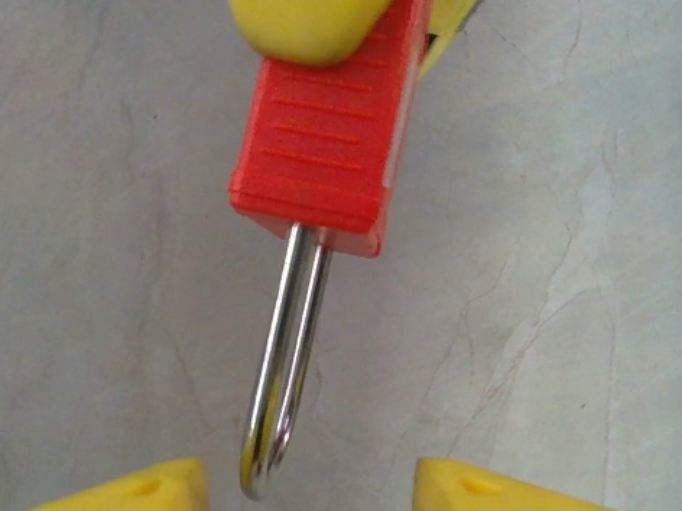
Input: What is the depth value of the spot at 577,451 in cm?
Output: 25.8
Input: am i right that the spot at 591,344 is further from camera than the spot at 291,212
Answer yes or no.
Output: Yes
Input: how far the spot at 291,212 from the spot at 632,77
[cm]
Output: 31.8
Input: Now determine: the spot at 347,90 or the spot at 632,77, which is farther from the camera?
Output: spot at 632,77
Input: Q: distance between the spot at 347,90 and the spot at 350,13 in cm?
Output: 0.9
Input: Distance of the spot at 350,13 from the lens in cm?
Output: 7.0
Input: Checking: how far is the spot at 493,181 from my camera right now in cm?
Output: 32.8
